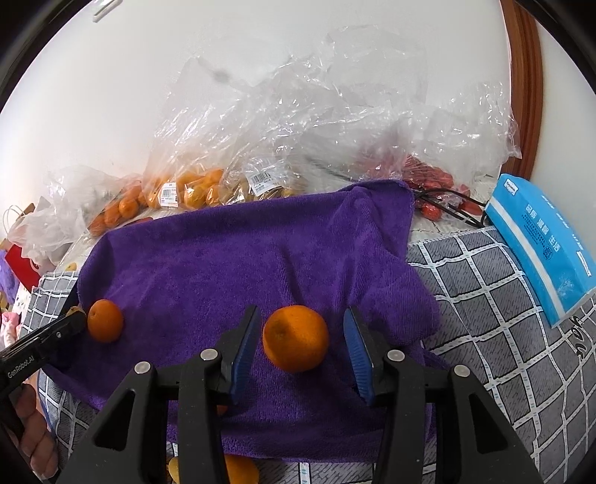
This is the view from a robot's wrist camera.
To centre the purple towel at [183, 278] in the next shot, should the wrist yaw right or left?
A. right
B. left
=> B
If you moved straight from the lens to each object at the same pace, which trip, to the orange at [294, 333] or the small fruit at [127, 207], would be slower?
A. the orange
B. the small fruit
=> B
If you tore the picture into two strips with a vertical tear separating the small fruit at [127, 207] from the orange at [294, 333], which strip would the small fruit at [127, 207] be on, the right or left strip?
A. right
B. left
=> B
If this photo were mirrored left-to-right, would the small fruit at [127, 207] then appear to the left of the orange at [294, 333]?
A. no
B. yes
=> A
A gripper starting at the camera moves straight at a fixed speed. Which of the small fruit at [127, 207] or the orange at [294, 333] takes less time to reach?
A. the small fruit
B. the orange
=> B
